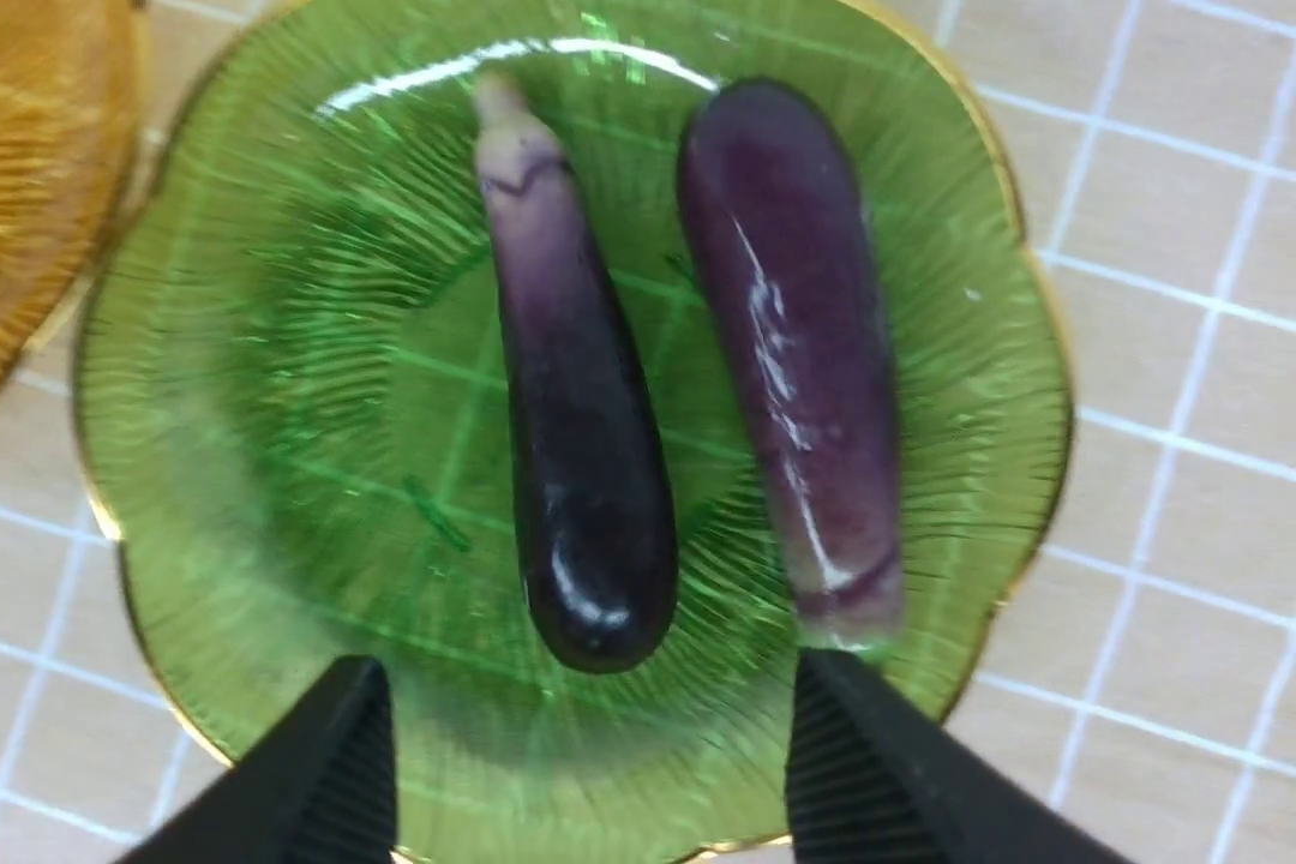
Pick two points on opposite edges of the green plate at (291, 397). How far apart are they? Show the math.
Real span ≈ 25.3 cm
Edge pixels: (82, 432), (1069, 432)
Apparent span = 1069 − 82 = 987 px
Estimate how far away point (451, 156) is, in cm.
31.0
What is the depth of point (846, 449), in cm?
27.3
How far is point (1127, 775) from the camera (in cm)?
31.0
